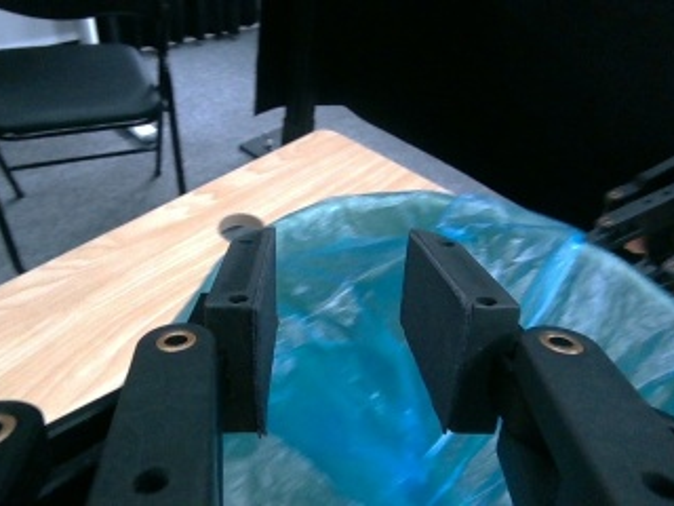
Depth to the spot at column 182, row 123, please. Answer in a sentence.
Looking through the camera, the spot at column 182, row 123 is about 175.0 centimetres away.
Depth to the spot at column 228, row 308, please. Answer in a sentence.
Looking through the camera, the spot at column 228, row 308 is about 7.2 centimetres away.
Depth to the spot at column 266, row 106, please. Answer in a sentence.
Looking through the camera, the spot at column 266, row 106 is about 151.7 centimetres away.
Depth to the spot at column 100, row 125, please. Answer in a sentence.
Looking through the camera, the spot at column 100, row 125 is about 94.8 centimetres away.
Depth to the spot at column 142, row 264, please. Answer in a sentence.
Looking through the camera, the spot at column 142, row 264 is about 42.6 centimetres away.
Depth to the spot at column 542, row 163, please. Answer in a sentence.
Looking through the camera, the spot at column 542, row 163 is about 124.4 centimetres away.
